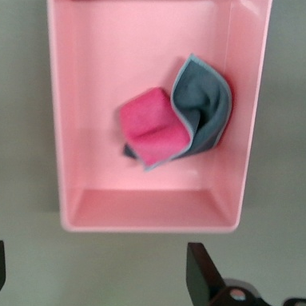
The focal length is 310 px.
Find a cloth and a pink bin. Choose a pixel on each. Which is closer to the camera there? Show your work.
Cloth: at (176, 121), depth ~ 45.4 cm
Pink bin: at (86, 184), depth ~ 51.1 cm
Compare the depths: 45.4 < 51.1
Closer to the camera: cloth
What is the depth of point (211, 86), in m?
0.434
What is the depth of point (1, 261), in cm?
14.5
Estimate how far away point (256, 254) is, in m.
0.552
